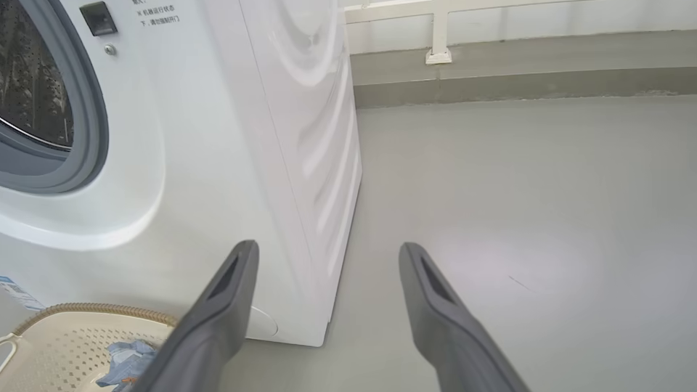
Give an estimate of the distance between the spot at [497, 208] and the spot at [399, 207]. Report lengths in cm.
17.8 centimeters
Could you work out the distance between the spot at [573, 74] and the spot at [298, 216] in cm?
85.5 centimeters
whether the spot at [471, 29] is farther from the viewer than the spot at [573, 74]
Yes
What distance is there between the spot at [471, 29] and the spot at [289, 27] in cm?
90.3 centimeters
How far is the spot at [289, 27] from where the picture was taken in cm?
33.9 centimeters
Is the spot at [497, 208] set back farther from the camera than the spot at [298, 216]?
Yes
